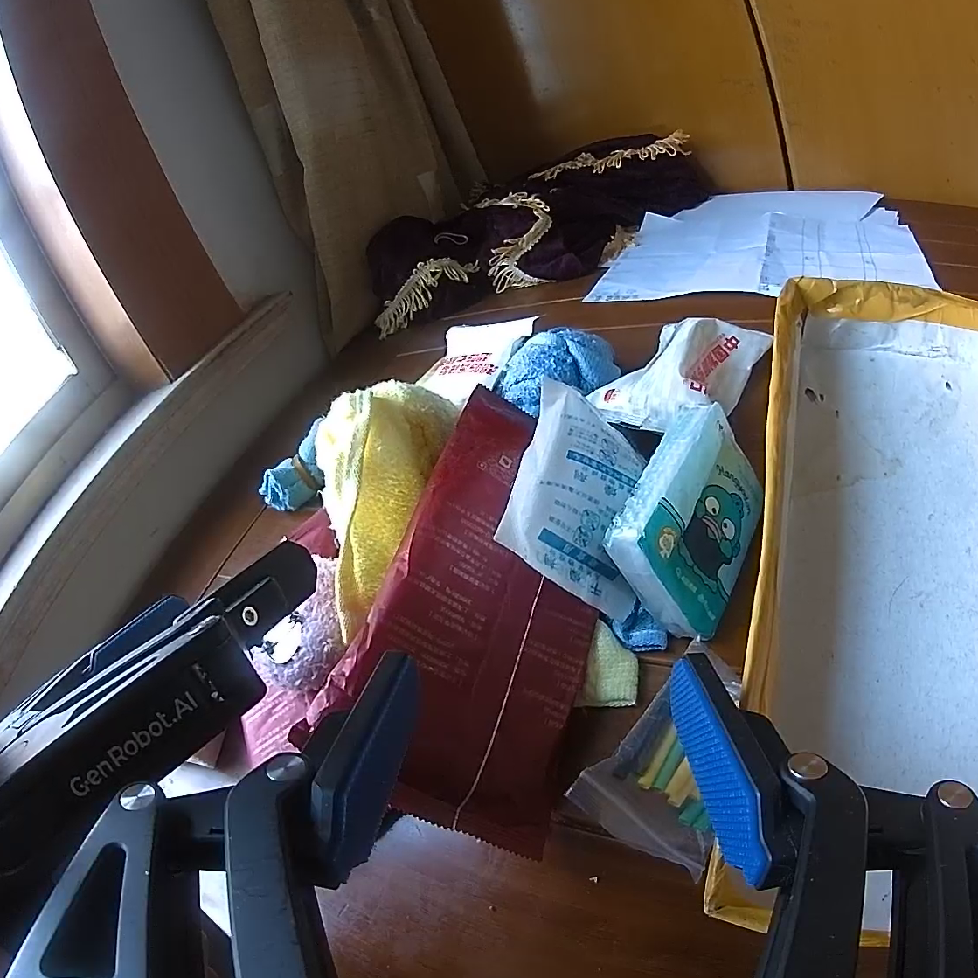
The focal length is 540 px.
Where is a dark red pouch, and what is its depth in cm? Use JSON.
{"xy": [495, 640], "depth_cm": 17.2}
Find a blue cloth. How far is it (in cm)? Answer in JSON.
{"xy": [573, 356], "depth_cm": 26.9}
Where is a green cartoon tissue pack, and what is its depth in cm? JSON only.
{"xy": [685, 525], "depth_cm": 17.3}
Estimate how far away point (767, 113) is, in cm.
45.9
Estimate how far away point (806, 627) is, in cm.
17.2
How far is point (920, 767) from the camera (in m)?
0.125
